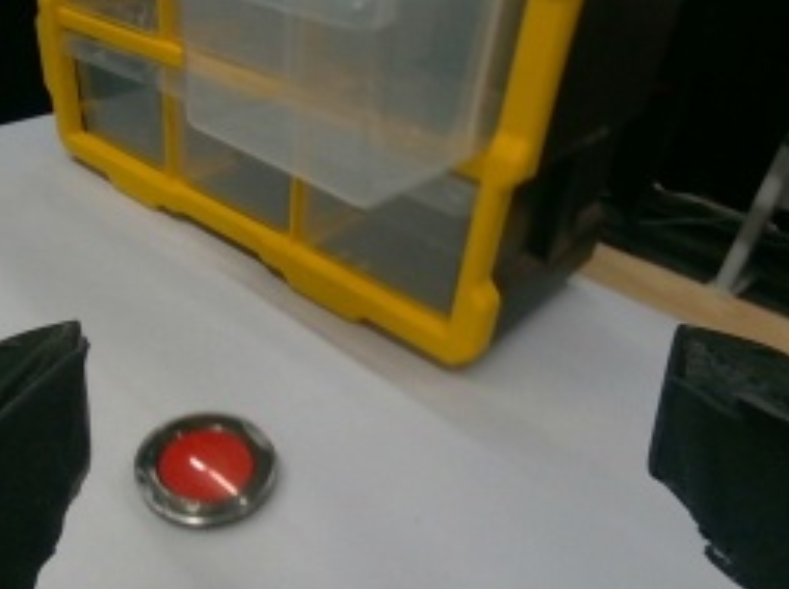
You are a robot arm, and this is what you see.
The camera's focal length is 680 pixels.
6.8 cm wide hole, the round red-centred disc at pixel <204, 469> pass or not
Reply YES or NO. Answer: YES.
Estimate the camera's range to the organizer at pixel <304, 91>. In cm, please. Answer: 25.8 cm, roughly.
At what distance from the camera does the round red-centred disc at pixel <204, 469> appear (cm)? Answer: The depth is 29.0 cm.
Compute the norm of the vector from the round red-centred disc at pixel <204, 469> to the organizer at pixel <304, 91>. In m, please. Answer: Close to 0.160 m.
